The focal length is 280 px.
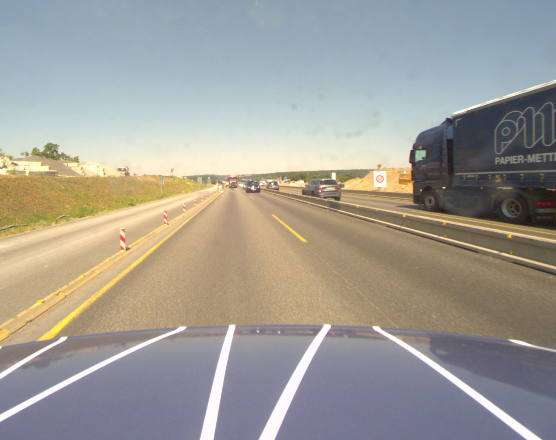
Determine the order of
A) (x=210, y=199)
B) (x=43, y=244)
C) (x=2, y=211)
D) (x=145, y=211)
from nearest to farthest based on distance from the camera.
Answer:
1. (x=43, y=244)
2. (x=2, y=211)
3. (x=145, y=211)
4. (x=210, y=199)

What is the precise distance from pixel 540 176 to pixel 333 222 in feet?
19.2

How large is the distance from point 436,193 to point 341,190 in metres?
6.35

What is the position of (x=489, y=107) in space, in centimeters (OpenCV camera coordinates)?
(686, -382, 1029)

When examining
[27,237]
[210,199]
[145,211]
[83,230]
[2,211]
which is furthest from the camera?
[210,199]

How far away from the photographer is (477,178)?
36.3 ft

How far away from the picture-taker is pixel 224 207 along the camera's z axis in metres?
18.1

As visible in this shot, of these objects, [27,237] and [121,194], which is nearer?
[27,237]

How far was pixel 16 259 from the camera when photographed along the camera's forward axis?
5.95 metres

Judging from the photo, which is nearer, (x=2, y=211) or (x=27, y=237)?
(x=27, y=237)

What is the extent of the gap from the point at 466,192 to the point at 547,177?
3160 mm

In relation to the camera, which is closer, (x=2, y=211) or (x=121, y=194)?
(x=2, y=211)

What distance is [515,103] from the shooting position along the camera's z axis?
31.0 ft

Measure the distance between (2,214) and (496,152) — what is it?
20.8 metres

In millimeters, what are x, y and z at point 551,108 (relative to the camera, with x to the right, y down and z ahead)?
(7154, -3055, 8555)

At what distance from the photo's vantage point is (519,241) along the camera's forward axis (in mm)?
8370

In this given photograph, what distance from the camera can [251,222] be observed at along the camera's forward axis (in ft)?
38.4

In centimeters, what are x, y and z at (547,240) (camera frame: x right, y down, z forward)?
(658, 41, 843)

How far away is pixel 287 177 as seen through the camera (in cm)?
7465

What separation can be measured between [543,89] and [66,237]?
1505 centimetres

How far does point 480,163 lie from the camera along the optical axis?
35.7 feet

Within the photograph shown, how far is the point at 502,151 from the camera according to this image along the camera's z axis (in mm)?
10064

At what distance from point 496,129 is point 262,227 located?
8.27 m
